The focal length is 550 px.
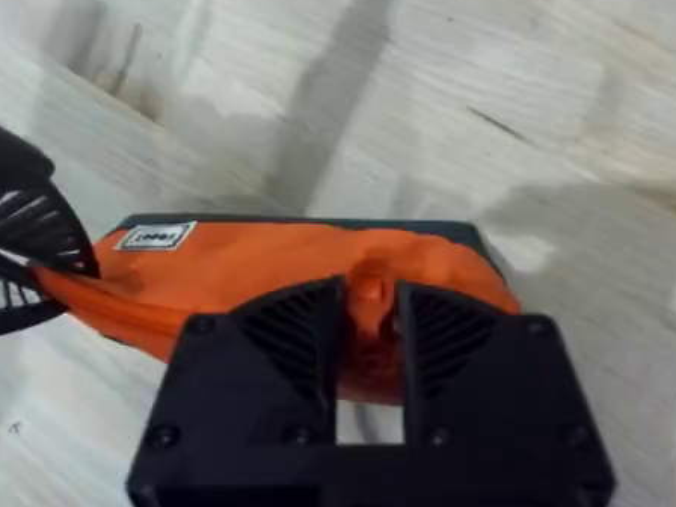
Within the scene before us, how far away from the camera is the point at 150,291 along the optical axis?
0.23m

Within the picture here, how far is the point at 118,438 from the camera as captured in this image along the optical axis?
347 millimetres

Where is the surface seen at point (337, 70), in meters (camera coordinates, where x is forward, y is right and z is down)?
(0.291, 0.000, -0.098)

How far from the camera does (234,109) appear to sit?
0.31 metres

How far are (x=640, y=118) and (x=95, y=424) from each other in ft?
1.15

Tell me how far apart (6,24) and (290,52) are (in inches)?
7.94

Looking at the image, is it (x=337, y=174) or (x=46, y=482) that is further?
(x=46, y=482)

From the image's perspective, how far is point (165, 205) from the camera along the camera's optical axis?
1.081ft

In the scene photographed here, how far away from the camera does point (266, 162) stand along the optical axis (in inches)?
12.10

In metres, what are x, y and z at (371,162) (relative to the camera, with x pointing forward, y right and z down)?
(0.287, 0.018, -0.048)

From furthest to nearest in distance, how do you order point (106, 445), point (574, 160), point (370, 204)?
point (106, 445) → point (370, 204) → point (574, 160)

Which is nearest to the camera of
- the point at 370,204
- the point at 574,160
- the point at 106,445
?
the point at 574,160

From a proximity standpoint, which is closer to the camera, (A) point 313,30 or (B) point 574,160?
(B) point 574,160

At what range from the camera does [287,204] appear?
0.30m

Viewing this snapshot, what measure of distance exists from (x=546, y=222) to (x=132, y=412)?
0.26m

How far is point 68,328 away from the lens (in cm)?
35.7

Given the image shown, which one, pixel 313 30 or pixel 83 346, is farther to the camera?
pixel 83 346

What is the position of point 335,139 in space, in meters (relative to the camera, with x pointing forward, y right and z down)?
(0.293, -0.001, -0.061)

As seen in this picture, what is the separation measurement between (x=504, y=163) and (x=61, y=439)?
319 mm

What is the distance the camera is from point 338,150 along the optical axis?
0.961 feet

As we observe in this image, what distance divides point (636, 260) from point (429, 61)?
0.14 metres

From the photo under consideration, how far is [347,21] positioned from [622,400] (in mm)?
233

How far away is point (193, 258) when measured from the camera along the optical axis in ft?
0.80
